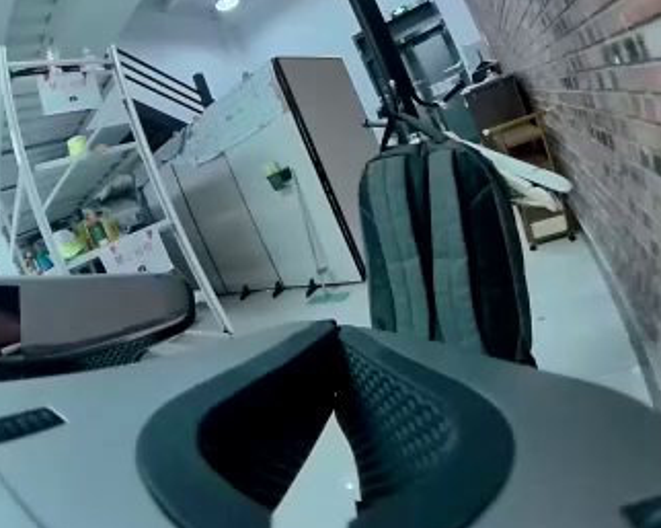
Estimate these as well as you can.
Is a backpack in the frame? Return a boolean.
True

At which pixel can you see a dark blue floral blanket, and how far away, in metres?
No dark blue floral blanket in this image

